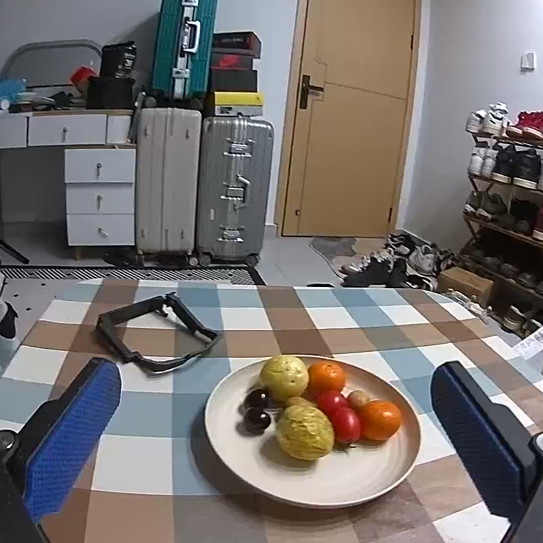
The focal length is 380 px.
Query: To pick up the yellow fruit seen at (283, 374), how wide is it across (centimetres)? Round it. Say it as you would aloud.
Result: Five centimetres
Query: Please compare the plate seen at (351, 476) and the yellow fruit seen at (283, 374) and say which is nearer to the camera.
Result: The plate
